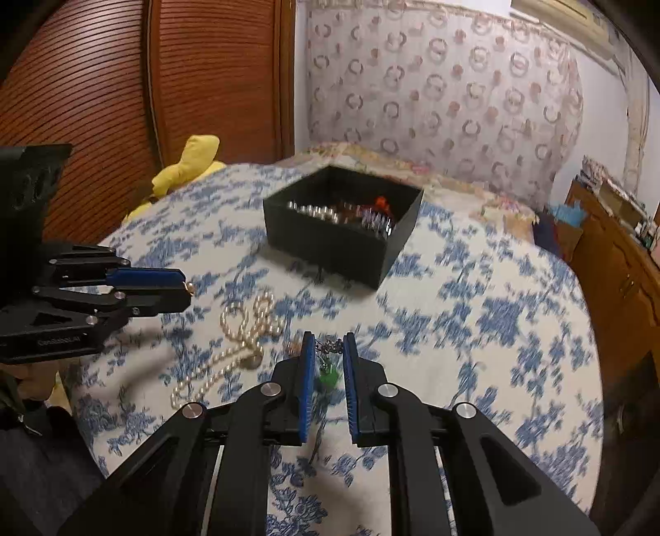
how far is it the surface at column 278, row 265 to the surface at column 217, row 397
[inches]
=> Approximately 5.5 inches.
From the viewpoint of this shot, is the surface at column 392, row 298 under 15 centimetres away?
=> no
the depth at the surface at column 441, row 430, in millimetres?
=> Maybe 63 millimetres.
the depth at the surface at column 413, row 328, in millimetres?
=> Approximately 198 millimetres.
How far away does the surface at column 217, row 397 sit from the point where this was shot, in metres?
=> I'd estimate 0.150 metres.
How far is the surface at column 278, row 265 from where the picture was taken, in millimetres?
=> It's roughly 249 millimetres from the lens.
